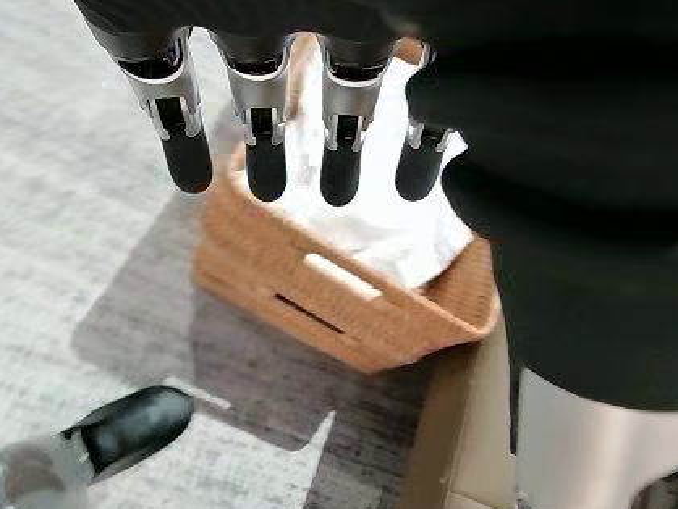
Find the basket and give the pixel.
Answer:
[317,286]

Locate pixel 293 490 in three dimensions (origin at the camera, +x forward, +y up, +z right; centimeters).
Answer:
(54.7, -26.9, -5.1)

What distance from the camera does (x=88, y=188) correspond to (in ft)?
1.89

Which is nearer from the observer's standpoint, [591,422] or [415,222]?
[591,422]

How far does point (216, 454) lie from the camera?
0.53 m

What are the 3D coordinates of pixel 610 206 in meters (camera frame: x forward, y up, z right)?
(0.051, 0.004, 0.026)

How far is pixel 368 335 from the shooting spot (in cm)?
50.6

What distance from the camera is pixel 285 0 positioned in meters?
0.08

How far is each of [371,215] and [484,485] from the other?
0.25m

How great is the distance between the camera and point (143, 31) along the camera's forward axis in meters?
0.10

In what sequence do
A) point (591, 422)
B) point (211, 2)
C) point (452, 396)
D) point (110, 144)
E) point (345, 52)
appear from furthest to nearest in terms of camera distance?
1. point (110, 144)
2. point (452, 396)
3. point (345, 52)
4. point (211, 2)
5. point (591, 422)

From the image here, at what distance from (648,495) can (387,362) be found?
0.50m

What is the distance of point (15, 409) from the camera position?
1.533 ft

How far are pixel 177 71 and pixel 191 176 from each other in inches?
2.17

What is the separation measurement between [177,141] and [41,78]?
0.57m

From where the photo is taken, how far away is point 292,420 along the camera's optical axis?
0.57m

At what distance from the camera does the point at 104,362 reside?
51.6cm

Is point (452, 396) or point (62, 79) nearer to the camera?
point (452, 396)
